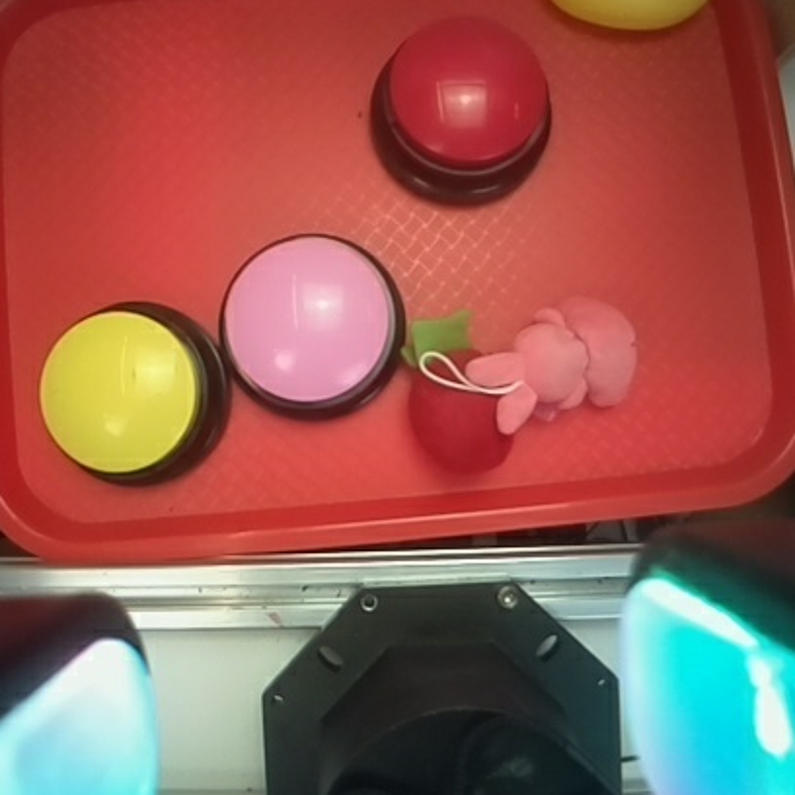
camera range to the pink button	0.276 m.
